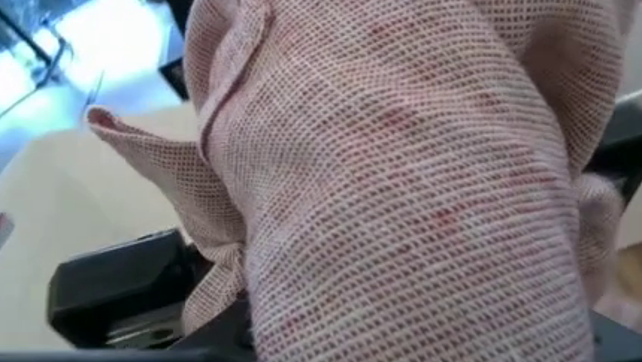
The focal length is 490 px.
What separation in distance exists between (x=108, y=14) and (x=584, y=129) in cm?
453.5

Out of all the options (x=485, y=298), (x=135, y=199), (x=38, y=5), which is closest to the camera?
(x=485, y=298)

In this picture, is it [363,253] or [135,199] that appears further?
[135,199]

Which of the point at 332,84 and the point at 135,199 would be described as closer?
the point at 332,84

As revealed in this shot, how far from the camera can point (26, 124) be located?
10.077 feet

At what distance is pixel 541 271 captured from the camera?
6.2 centimetres

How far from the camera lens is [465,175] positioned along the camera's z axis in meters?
0.065

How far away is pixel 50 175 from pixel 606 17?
2.293ft

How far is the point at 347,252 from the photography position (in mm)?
63

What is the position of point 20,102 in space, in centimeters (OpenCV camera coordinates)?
(-206.8, -54.0, 340.6)

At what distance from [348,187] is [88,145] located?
0.633 m

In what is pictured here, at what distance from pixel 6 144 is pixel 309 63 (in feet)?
11.359

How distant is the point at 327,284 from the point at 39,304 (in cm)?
65.2

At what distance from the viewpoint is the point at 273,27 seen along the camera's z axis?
0.082 metres

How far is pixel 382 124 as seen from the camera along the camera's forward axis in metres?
0.069

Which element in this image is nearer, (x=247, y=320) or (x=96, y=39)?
(x=247, y=320)

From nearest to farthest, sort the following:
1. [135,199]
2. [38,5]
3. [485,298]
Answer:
1. [485,298]
2. [135,199]
3. [38,5]

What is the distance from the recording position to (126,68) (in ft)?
10.059

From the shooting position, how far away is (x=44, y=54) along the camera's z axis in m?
3.664

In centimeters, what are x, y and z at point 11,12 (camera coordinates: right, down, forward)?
(-234.8, -127.6, 374.3)

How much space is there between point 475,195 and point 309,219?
23 mm

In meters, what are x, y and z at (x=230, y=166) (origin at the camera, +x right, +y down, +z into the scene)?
(-0.016, -0.002, 0.086)

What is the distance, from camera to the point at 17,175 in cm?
61.3
